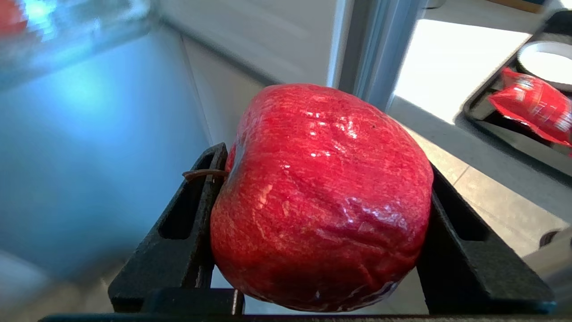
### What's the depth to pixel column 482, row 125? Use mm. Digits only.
343

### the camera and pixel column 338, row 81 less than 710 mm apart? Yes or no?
Yes.

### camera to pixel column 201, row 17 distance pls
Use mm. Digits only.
461

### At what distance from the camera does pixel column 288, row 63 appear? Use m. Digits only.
0.407

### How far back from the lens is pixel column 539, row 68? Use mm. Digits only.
399

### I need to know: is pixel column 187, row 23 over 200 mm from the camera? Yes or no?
Yes.

